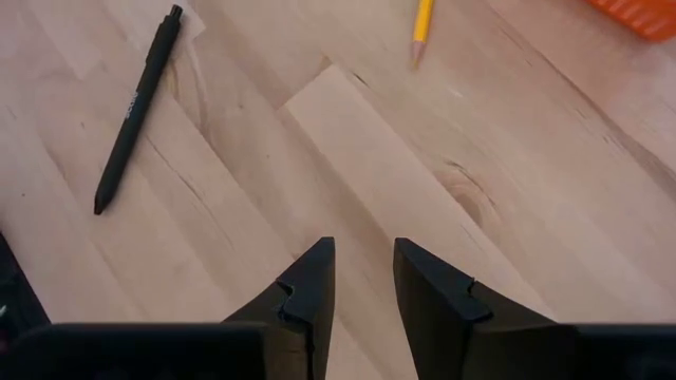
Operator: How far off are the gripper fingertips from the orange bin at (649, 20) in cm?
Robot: around 19.6 cm
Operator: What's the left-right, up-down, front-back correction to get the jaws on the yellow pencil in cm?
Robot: right by 3.9 cm, up by 7.4 cm and forward by 12.6 cm
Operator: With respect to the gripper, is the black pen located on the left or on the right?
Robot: left
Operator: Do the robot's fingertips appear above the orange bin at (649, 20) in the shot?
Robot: no
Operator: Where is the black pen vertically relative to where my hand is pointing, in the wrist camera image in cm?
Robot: up by 7.9 cm
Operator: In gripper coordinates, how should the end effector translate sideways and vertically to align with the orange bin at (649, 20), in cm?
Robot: right by 14.9 cm and up by 7.7 cm
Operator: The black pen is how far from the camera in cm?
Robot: around 22.4 cm
